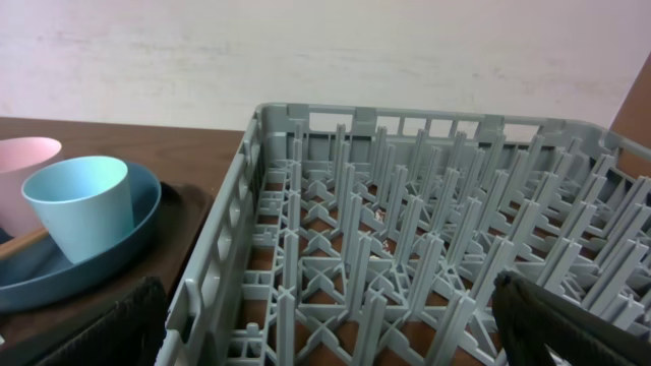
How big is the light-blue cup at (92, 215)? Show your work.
True size ≈ 9.1 cm
Opposite edges: (65, 161), (108, 247)
Size in the image = √((108 − 65)² + (247 − 161)²) = 96 px
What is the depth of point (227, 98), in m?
0.58
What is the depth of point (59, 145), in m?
0.33
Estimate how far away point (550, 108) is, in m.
0.58
